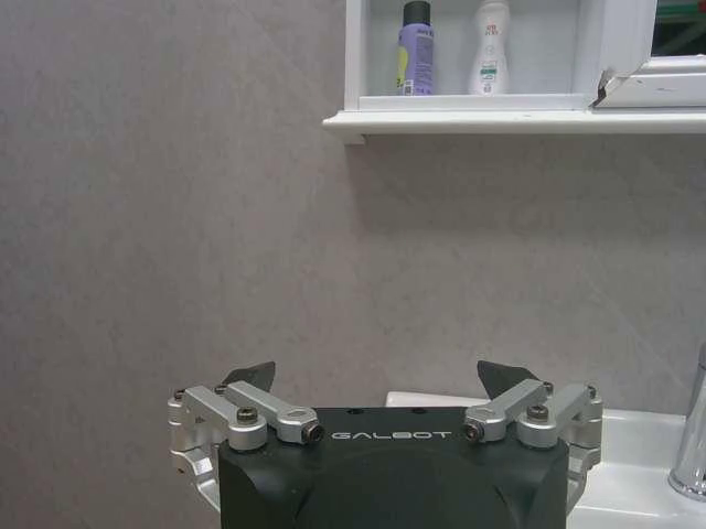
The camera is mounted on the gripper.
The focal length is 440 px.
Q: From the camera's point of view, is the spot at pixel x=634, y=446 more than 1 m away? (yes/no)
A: No.
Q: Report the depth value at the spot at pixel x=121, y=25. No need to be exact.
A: The camera is 0.66 m from the spot at pixel x=121, y=25.
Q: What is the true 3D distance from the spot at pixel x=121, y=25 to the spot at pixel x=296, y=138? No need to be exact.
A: approx 0.33 m
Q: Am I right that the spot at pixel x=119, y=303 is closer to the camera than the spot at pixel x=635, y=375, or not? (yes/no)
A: No.
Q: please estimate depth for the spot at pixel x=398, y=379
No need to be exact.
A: Roughly 0.67 m from the viewpoint.
